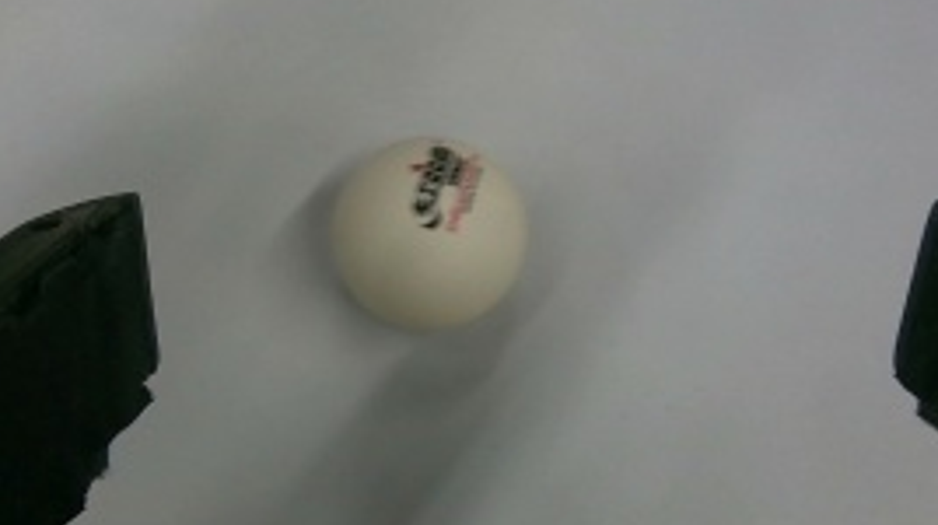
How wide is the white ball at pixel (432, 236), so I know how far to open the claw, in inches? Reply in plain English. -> I'd put it at 1.5 in.
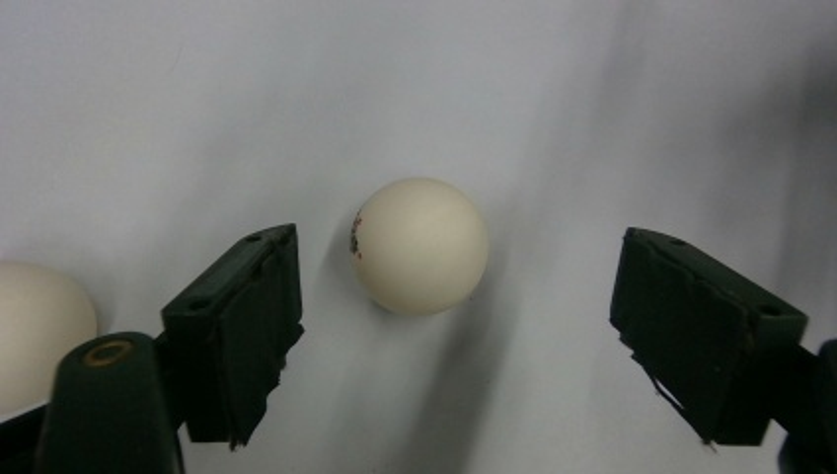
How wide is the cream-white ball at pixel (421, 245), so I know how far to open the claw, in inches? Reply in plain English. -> I'd put it at 1.5 in.
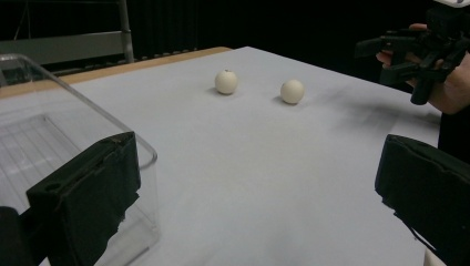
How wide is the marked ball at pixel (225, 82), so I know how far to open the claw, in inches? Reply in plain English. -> I'd put it at 1.5 in.
